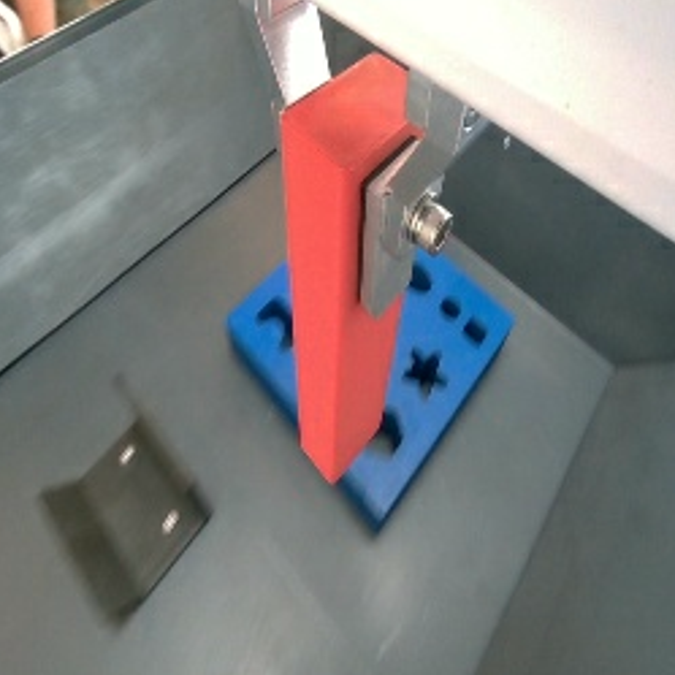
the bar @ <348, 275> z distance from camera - 5.2 in.
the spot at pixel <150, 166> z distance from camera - 21.8 in.
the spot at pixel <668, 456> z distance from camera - 15.4 in.
